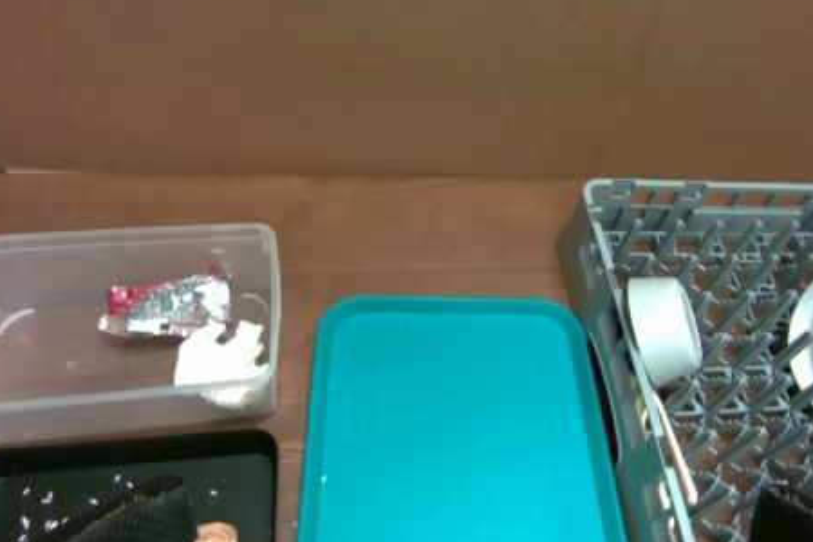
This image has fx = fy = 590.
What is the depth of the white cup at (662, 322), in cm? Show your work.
Real span ≈ 10.4 cm
Endpoints: (646, 279), (682, 377)
Apparent span = √((682 − 646)² + (377 − 279)²) = 104 px
Depth = focal length × real span / apparent span = 590 × 10.4 / 104 = 59.0 cm
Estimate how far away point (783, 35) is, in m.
0.703
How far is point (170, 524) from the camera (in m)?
0.089
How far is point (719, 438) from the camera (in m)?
0.640
